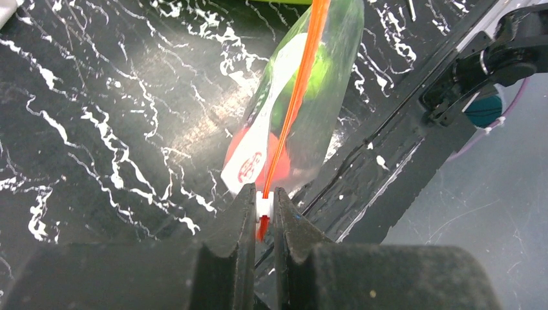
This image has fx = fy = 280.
camera-nearest of pixel x=104, y=197 and pixel x=484, y=141 - pixel x=104, y=197
pixel x=492, y=181 depth - 489 mm
real distance pixel x=484, y=141 to pixel x=396, y=97 - 190 mm
deeper of pixel x=396, y=97 and pixel x=184, y=230 - pixel x=396, y=97
